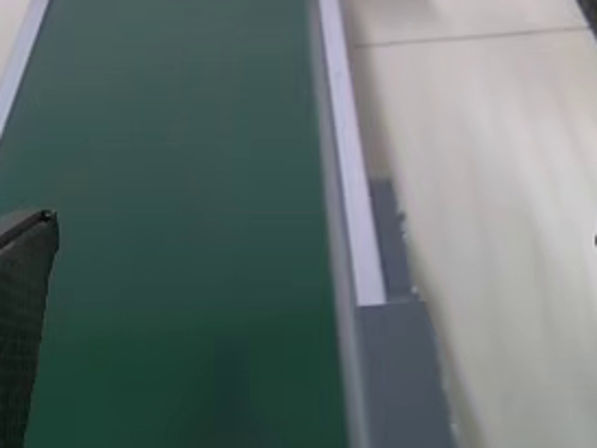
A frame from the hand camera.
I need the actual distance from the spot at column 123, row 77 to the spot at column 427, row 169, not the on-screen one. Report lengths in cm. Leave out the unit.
11.3

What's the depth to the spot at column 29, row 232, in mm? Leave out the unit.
94

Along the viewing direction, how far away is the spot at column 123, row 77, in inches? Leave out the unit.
9.2

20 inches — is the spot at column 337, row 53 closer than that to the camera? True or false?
true

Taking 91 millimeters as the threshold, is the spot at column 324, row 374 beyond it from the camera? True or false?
true

